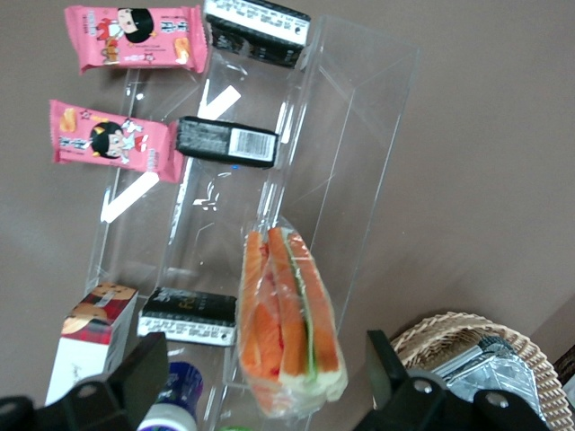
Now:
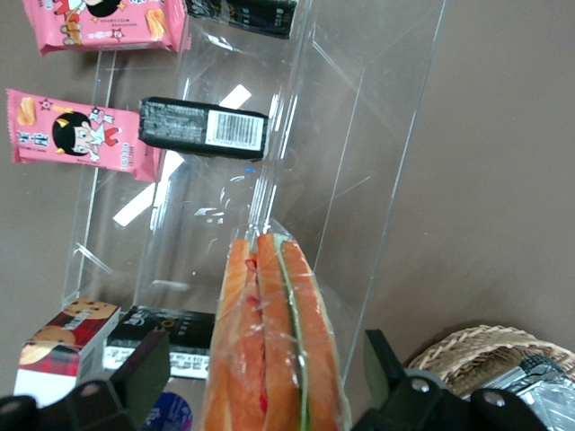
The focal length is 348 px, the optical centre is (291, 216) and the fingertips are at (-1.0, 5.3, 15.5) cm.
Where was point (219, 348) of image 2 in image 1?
[246, 309]
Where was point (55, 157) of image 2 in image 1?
[91, 159]
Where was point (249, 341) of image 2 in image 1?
[268, 303]
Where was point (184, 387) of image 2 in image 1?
[197, 358]
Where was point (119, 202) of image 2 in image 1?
[140, 199]
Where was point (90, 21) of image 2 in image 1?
[126, 46]
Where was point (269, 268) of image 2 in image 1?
[279, 253]
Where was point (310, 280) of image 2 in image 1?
[311, 263]
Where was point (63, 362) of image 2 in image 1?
[98, 333]
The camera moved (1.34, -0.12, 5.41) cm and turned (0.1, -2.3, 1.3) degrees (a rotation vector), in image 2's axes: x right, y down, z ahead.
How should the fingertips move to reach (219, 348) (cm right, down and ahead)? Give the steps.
In image 1: (246, 309)
Lens distortion: small
With the camera's turn undone = (246, 309) rotated by (-0.1, 2.3, -1.3) degrees = (262, 310)
Shift in x = 262 - 219 = 43 px
Pixels from centre = 262 - 291 = -29 px
Depth = (focal length * move right - pixels from centre * move ahead) / shift = (348 * 1.34 - (-29) * 5.41) / 43 = (466.32 - (-156.89)) / 43 = 623.21 / 43 = 14.5 cm
Right of the camera = (x - centre x) * depth / focal length = (219 - 291) * 14.5 / 348 = -3.0 cm
Down from the camera = (y - centre y) * depth / focal length = (348 - 216) * 14.5 / 348 = 5.5 cm
From the fingertips = (right, down, depth) - fingertips = (-3.0, 5.5, 14.5) - (-1.0, 5.3, 15.5) = (-2.0, 0.2, -1.0) cm
Between the fingers? maybe
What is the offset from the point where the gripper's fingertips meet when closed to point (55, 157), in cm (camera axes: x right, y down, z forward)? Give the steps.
In image 1: (91, 159)
Lens distortion: small
With the camera's turn undone = (91, 159) rotated by (-0.1, 2.3, -1.3) degrees = (108, 165)
Shift in x = 108 - 55 = 53 px
Pixels from centre = 108 - 291 = -183 px
Depth = (focal length * move right - pixels from centre * move ahead) / shift = (348 * 1.34 - (-183) * 5.41) / 53 = (466.32 - (-990.03)) / 53 = 1456.35 / 53 = 27.5 cm
Right of the camera ≈ -18.9 cm
Down from the camera ≈ -4.7 cm
From the fingertips = (right, down, depth) - fingertips = (-18.9, -4.7, 27.5) - (-1.0, 5.3, 15.5) = (-17.9, -10.0, 12.0) cm
Between the fingers? no
